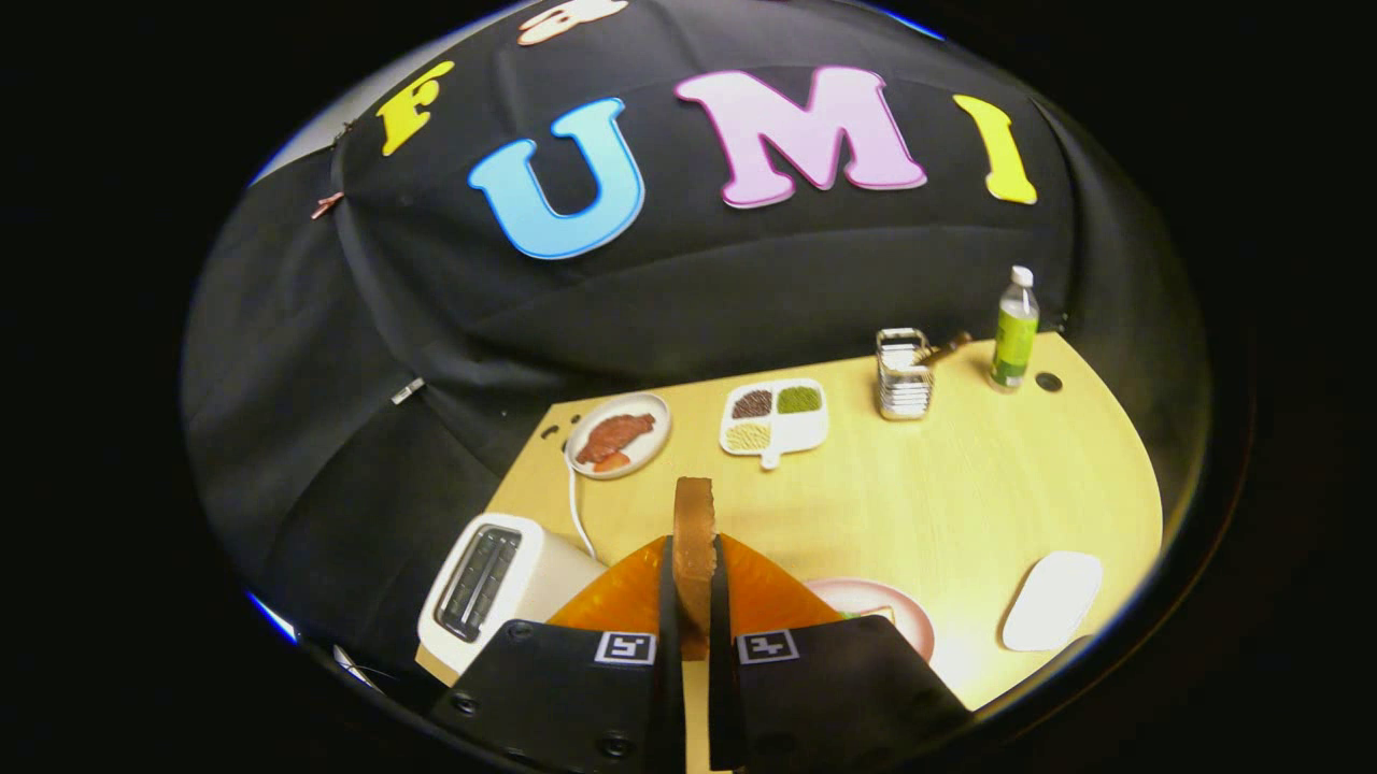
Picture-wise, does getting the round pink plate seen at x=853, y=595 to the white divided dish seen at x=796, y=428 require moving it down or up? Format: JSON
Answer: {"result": "up"}
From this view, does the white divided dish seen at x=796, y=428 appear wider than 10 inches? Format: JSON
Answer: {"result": false}
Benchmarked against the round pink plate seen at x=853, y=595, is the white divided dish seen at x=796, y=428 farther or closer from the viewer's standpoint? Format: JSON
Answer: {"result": "farther"}
